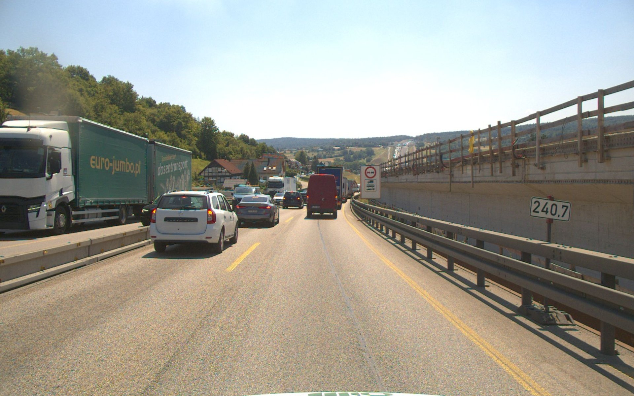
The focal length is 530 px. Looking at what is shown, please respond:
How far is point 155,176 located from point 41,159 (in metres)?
8.96

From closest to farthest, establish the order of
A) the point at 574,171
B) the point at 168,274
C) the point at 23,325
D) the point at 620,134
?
the point at 23,325
the point at 168,274
the point at 620,134
the point at 574,171

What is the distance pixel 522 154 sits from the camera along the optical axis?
63.4 ft

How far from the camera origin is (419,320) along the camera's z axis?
260 inches

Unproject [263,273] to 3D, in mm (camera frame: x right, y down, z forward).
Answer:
(-1145, 1440, 10290)

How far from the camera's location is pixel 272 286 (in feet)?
29.3

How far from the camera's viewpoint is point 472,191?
28288 millimetres

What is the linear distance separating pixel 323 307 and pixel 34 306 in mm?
3882

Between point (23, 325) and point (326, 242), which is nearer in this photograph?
point (23, 325)

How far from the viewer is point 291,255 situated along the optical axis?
13.2 metres

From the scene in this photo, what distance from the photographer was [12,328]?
5975 mm

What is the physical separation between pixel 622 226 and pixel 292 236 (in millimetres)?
10320

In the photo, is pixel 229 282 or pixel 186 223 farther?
pixel 186 223

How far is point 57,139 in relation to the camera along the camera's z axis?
18350 millimetres

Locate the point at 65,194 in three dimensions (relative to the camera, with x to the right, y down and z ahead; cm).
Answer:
(-897, -2, 1866)

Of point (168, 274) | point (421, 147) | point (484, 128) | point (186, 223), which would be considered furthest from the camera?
point (421, 147)

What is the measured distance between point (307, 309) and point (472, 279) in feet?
13.2

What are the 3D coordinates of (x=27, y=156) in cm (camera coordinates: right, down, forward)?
(-1101, -136, 1991)

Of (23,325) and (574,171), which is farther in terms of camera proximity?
(574,171)

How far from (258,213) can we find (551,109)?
40.8 feet

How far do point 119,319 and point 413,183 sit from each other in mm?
37045

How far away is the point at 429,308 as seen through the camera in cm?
729

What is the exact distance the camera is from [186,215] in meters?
12.2
